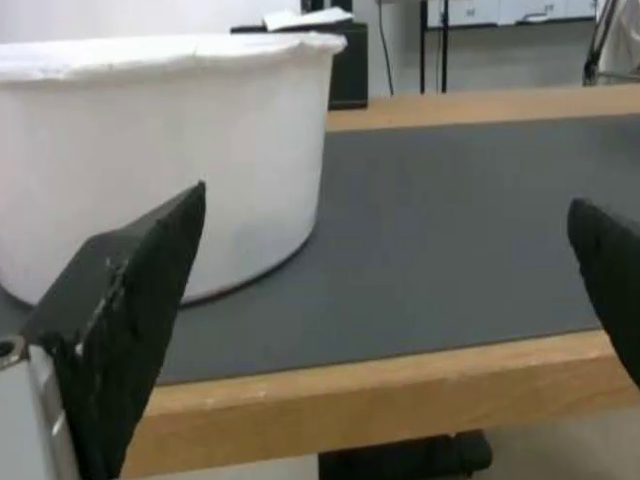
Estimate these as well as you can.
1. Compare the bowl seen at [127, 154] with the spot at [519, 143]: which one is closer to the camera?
The bowl seen at [127, 154] is nearer.
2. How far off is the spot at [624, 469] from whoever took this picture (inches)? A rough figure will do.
Its depth is about 47 inches.
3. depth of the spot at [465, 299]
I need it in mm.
Somewhere near 259 millimeters.
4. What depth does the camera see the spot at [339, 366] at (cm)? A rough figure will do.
About 22 centimeters from the camera.
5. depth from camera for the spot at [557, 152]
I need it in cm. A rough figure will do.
Its depth is about 48 centimeters.
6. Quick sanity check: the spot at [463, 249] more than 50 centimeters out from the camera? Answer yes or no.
No
